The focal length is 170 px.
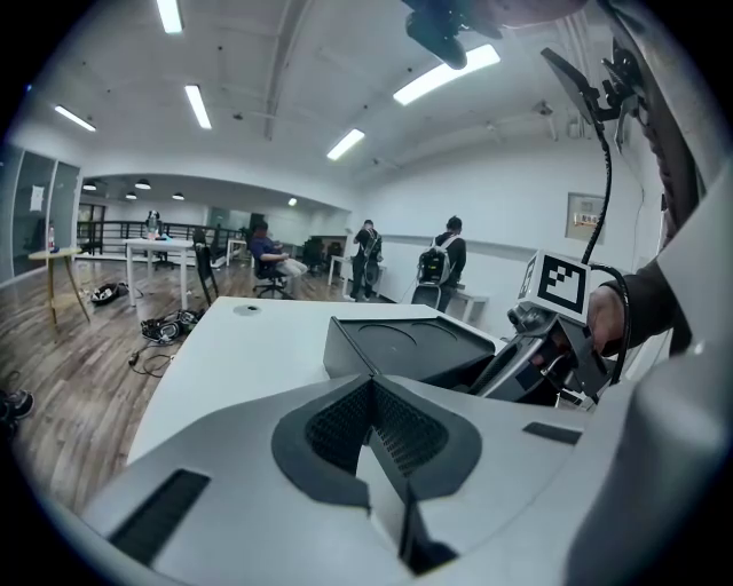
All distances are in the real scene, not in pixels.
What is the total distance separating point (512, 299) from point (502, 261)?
51.3 centimetres

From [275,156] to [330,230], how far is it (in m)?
2.63

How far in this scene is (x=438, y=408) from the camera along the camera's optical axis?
6.2cm

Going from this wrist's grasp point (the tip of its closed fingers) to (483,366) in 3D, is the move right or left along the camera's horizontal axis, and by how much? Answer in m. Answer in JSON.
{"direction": "right", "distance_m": 0.177}

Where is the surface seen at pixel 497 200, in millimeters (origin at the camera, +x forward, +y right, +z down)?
(1909, 1784, -1250)

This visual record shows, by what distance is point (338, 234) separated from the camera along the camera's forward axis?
17.191 ft

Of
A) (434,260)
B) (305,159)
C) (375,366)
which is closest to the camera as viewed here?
(375,366)

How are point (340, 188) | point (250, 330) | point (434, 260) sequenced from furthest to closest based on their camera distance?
point (340, 188), point (434, 260), point (250, 330)

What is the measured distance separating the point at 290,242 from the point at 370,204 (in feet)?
8.43

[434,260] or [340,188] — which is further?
[340,188]

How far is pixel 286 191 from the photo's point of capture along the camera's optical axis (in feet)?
11.79

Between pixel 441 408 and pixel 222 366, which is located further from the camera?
pixel 222 366

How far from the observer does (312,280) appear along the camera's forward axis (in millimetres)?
4211

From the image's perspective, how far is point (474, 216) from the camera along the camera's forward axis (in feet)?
7.24

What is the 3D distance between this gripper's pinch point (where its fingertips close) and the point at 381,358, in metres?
0.07

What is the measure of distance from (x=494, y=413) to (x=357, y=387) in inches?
2.68

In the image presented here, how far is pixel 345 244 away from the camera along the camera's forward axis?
16.399 feet

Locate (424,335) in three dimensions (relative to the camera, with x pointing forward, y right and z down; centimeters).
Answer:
(26.8, 9.0, 7.2)

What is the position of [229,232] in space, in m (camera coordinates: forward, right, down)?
(3.705, -3.626, -1.528)

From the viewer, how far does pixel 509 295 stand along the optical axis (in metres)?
1.88

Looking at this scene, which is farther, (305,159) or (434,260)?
(305,159)

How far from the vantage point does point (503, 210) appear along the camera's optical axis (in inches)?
73.22

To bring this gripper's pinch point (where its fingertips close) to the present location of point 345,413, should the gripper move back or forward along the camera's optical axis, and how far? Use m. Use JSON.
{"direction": "back", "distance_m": 0.034}

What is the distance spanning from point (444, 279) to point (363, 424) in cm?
190.3

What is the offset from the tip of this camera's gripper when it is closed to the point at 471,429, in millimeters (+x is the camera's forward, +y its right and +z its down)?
(-64, 28, -5)

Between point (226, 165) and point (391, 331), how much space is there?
4.78 metres

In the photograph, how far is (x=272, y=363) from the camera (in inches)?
9.06
